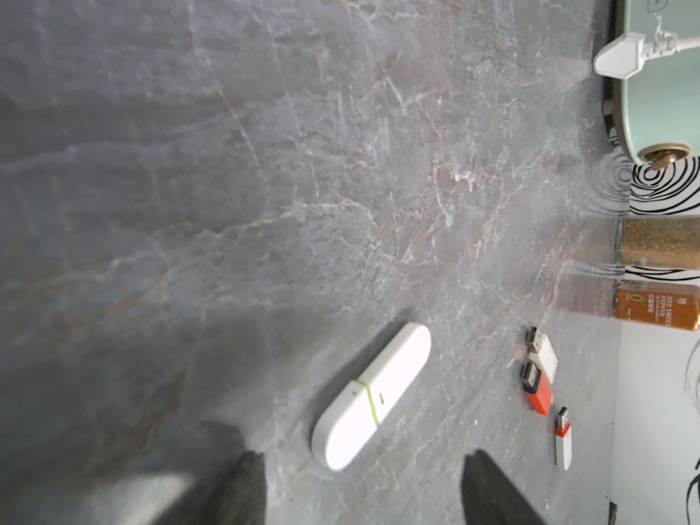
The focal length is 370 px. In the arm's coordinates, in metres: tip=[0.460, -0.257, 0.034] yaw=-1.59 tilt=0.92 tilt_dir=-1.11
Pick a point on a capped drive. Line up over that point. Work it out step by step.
Capped drive: at (372, 395)
Going straight down, the gripper lands at: (311, 437)
Gap right in the picture ~ 0.022 m
Gap up in the picture ~ 0.005 m
Picture right, in the arm's axes = (cos(yaw), sin(yaw)) = (cos(-1.59), sin(-1.59)) = (-0.019, -1.000)
Picture up, in the arm's axes = (-sin(yaw), cos(yaw)) = (1.000, -0.019)
Move = gap right * picture right + gap up * picture up = 0.022 * (-0.019, -1.000) + 0.005 * (1.000, -0.019) = (0.005, -0.022) m
Goal = tip + move = (0.460, -0.257) + (0.005, -0.022) = (0.465, -0.279) m
Distance to move = sqrt(0.005**2 + (-0.022)**2) = 0.023 m
Already lined up (within 0.02 m)? 0.023 >= 0.02, so no
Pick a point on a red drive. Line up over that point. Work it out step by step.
Red drive: at (537, 389)
Going straight down, the gripper lands at: (311, 437)
Gap right in the picture ~ 0.190 m
Gap up in the picture ~ -0.046 m (measured in the arm's xy plane; from this camera angle, the point appears above the landing spot)
Picture right, in the arm's axes = (cos(yaw), sin(yaw)) = (cos(-1.59), sin(-1.59)) = (-0.019, -1.000)
Picture up, in the arm's axes = (-sin(yaw), cos(yaw)) = (1.000, -0.019)
Move = gap right * picture right + gap up * picture up = 0.190 * (-0.019, -1.000) + (-0.046) * (1.000, -0.019) = (-0.050, -0.189) m
Goal = tip + move = (0.460, -0.257) + (-0.050, -0.189) = (0.410, -0.446) m
Distance to move = sqrt((-0.050)**2 + (-0.189)**2) = 0.196 m
Already lined up (within 0.02 m)? 0.196 >= 0.02, so no
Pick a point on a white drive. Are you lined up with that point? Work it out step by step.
White drive: at (544, 352)
Going straight down, the gripper lands at: (311, 437)
Gap right in the picture ~ 0.202 m
Gap up in the picture ~ -0.026 m (measured in the arm's xy plane; from this camera angle, the point appears above the landing spot)
Picture right, in the arm's axes = (cos(yaw), sin(yaw)) = (cos(-1.59), sin(-1.59)) = (-0.019, -1.000)
Picture up, in the arm's axes = (-sin(yaw), cos(yaw)) = (1.000, -0.019)
Move = gap right * picture right + gap up * picture up = 0.202 * (-0.019, -1.000) + (-0.026) * (1.000, -0.019) = (-0.030, -0.202) m
Goal = tip + move = (0.460, -0.257) + (-0.030, -0.202) = (0.430, -0.459) m
Distance to move = sqrt((-0.030)**2 + (-0.202)**2) = 0.204 m
Lined up (within 0.02 m)? 0.204 >= 0.02, so no
